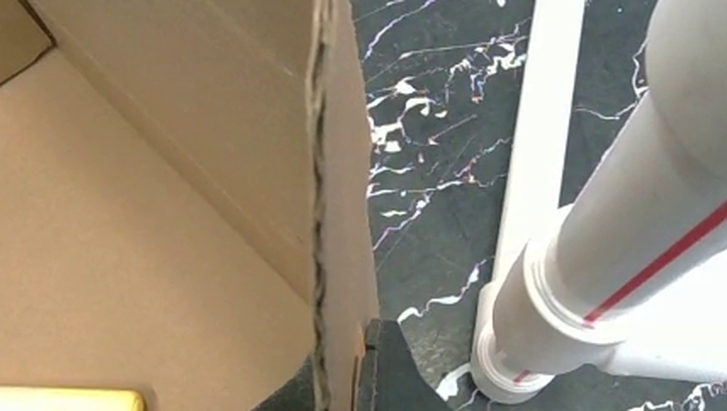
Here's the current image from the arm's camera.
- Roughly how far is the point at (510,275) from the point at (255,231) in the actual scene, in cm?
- Just about 15.6 cm.
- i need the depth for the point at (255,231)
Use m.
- It's roughly 0.316 m from the lens.
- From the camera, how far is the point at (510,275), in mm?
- Maybe 184 mm.
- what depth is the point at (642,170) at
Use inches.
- Roughly 3.9 in from the viewpoint.
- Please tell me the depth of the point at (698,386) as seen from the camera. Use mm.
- Roughly 321 mm from the viewpoint.
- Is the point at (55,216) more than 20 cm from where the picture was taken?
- Yes
